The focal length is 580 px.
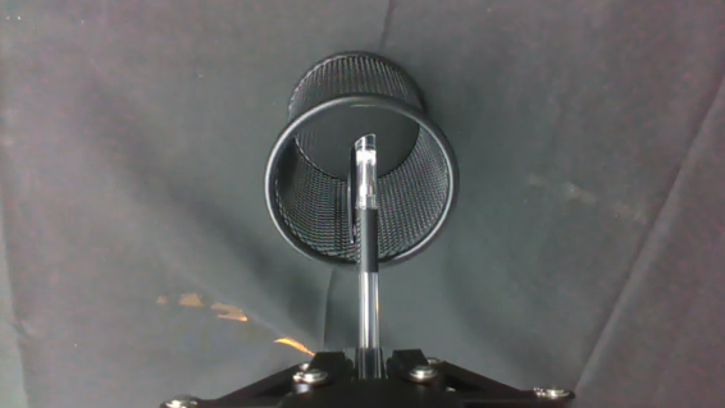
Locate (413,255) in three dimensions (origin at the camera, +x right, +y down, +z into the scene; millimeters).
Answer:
(25, 25, 283)

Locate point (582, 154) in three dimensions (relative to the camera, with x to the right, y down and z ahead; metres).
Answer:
(0.140, -0.032, 0.365)

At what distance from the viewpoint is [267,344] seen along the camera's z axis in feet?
1.39

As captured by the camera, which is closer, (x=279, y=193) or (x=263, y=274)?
(x=279, y=193)

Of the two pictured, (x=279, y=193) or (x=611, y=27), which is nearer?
(x=279, y=193)

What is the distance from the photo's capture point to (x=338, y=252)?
0.958 ft

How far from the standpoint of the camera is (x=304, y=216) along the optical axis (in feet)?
0.99

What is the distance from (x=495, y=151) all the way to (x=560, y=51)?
0.07m

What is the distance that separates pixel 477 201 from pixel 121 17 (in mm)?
236

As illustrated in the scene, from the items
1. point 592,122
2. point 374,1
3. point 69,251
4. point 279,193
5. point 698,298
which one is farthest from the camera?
point 698,298

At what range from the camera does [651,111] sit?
353mm

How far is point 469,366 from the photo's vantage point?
440mm

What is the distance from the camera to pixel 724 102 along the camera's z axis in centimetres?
35.2

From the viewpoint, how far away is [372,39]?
12.93 inches

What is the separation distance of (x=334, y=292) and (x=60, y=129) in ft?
0.65

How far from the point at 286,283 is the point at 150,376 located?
13.0 centimetres

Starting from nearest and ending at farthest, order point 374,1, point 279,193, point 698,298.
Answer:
point 279,193 < point 374,1 < point 698,298

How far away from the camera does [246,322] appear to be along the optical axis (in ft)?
1.36

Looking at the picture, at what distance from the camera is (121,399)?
1.451ft

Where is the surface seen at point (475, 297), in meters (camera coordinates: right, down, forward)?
(0.081, 0.067, 0.412)

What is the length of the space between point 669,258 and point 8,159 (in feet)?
1.43

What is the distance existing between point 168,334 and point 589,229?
0.30 m

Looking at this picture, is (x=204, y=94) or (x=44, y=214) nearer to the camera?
(x=204, y=94)
